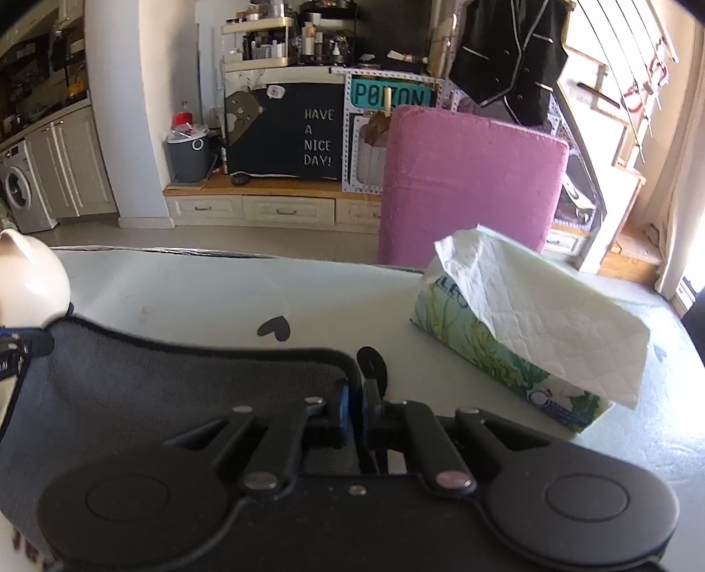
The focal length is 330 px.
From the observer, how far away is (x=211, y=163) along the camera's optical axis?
1581 mm

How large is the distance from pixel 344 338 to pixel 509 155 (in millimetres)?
1175

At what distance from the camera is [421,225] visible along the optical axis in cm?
126.2

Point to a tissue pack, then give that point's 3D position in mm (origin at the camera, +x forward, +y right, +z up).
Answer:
[520, 335], at (185, 99, -19)

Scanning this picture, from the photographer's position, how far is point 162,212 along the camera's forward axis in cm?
160.8

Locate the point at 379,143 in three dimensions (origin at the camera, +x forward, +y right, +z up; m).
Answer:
(1.270, 0.085, 0.683)

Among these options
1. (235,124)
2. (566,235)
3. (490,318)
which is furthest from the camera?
(566,235)

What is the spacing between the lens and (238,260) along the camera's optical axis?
12.69 inches

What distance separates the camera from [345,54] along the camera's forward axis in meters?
1.148

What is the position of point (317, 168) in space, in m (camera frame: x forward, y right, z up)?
(1.483, -0.201, 0.658)

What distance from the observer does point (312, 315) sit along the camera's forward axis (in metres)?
0.275

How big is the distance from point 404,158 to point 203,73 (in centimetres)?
138.8

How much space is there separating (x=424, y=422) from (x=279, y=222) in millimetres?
1661

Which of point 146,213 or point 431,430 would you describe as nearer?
point 431,430

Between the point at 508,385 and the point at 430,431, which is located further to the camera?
the point at 508,385

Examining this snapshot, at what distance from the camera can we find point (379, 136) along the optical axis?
4.089ft

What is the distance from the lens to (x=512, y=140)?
1.039 meters

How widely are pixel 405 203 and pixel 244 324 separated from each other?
1069 millimetres
